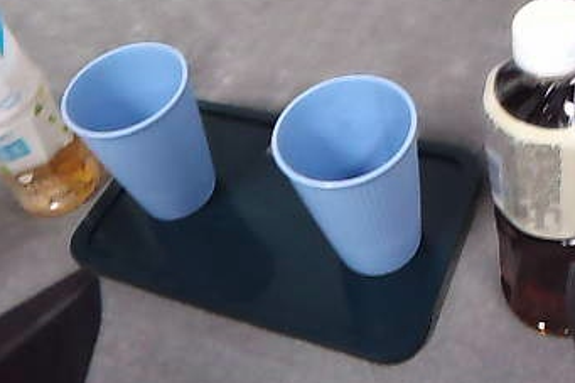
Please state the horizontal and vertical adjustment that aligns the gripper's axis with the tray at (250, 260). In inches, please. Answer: Left by 2.2 inches; down by 7.9 inches
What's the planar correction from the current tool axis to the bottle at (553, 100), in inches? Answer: Right by 3.5 inches; down by 1.5 inches
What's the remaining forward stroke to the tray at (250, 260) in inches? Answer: 12.7 inches
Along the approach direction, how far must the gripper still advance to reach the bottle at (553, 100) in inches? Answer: 7.4 inches
